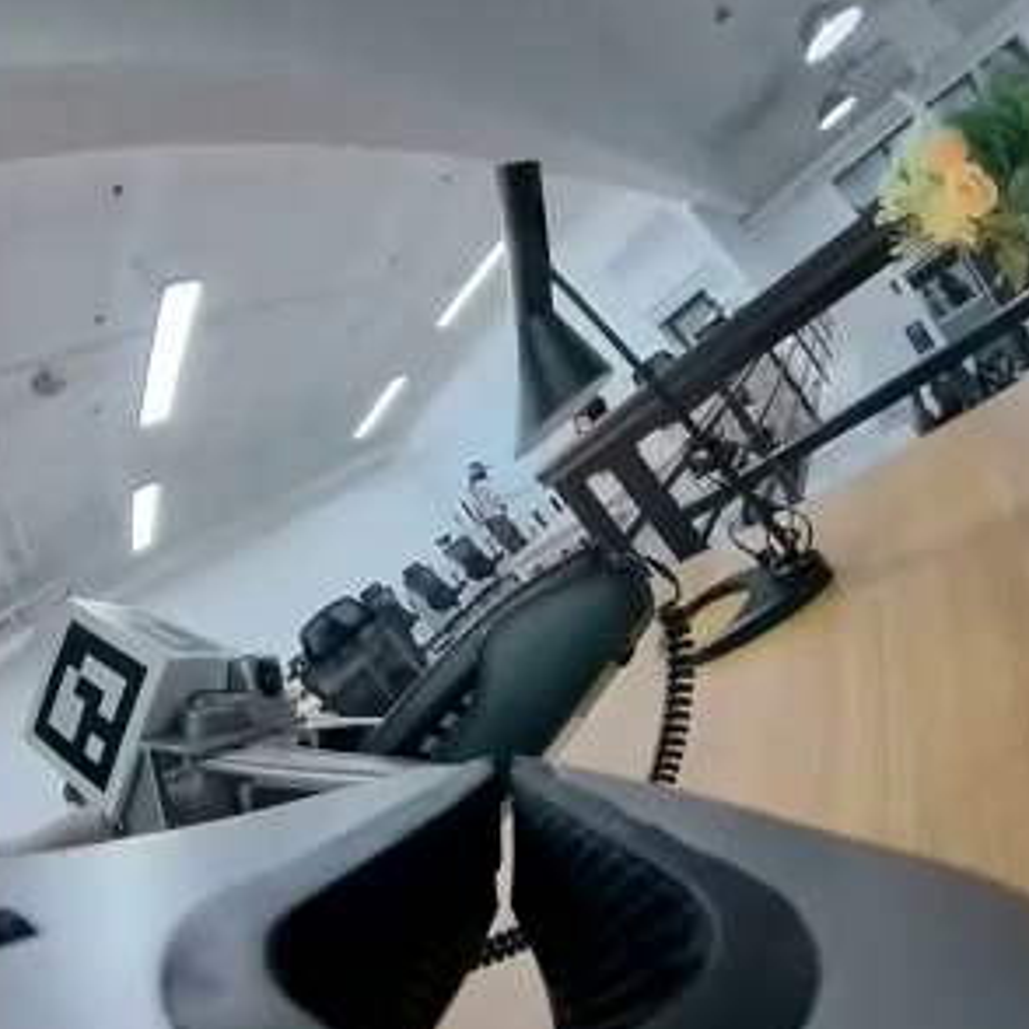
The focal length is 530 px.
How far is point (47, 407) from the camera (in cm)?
286.6
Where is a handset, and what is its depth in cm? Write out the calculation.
Pixel: (533, 649)
Opposite edges: (472, 623), (573, 724)
Size in the image = √((573 − 472)² + (724 − 623)²) = 143 px
Physical size ≈ 5.2 cm
Distance = focal length × physical size ÷ size in the image = 530 × 5.2 ÷ 143 = 19.3 cm
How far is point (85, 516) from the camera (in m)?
4.01
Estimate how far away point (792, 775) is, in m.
0.29
